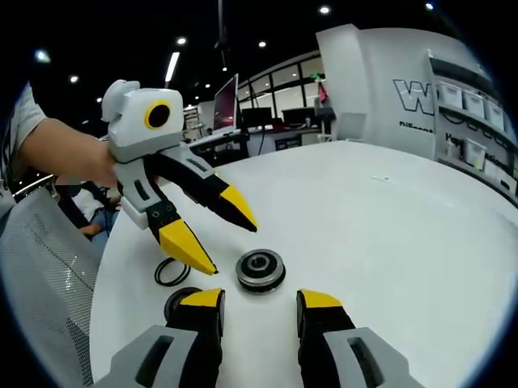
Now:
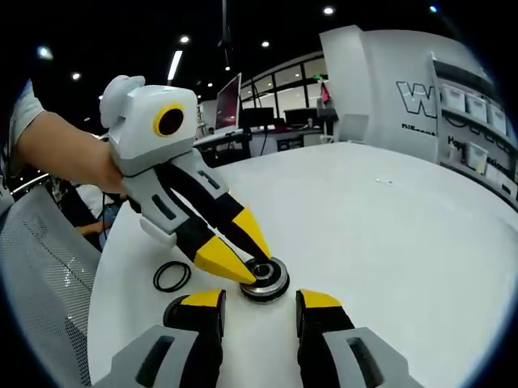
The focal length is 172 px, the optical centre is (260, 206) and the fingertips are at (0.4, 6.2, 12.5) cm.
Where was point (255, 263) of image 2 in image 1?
[252, 256]
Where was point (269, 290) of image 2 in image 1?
[266, 281]
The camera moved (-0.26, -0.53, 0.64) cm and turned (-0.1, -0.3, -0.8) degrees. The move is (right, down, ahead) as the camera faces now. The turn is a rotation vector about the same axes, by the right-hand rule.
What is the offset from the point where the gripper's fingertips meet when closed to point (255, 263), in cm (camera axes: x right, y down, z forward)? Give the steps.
Match in image 1: (252, 256)
Lens distortion: small
Corrected for the turn = (252, 256) rotated by (0.1, 0.3, 0.8) degrees = (252, 256)
Shift in y = 256 − 263 = -7 px, too small to triangulate
Estimated depth ≈ 14.2 cm
Right of the camera ≈ -0.5 cm
Down from the camera ≈ 5.0 cm
From the fingertips = (right, down, depth) − fingertips = (-0.5, 5.0, 14.2) − (0.4, 6.2, 12.5) = (-0.9, -1.2, 1.7) cm
If I closed now, would that point be between the fingertips? no
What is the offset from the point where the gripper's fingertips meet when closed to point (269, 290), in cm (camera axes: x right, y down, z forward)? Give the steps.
Match in image 1: (266, 281)
Lens distortion: small
Corrected for the turn = (266, 281) rotated by (0.1, 0.3, 0.8) degrees = (266, 281)
Shift in y = 281 − 290 = -9 px, too small to triangulate
Estimated depth ≈ 11.9 cm
Right of the camera ≈ 0.7 cm
Down from the camera ≈ 6.4 cm
From the fingertips = (right, down, depth) − fingertips = (0.7, 6.4, 11.9) − (0.4, 6.2, 12.5) = (0.3, 0.2, -0.6) cm
If I closed now, would that point be between the fingertips? yes
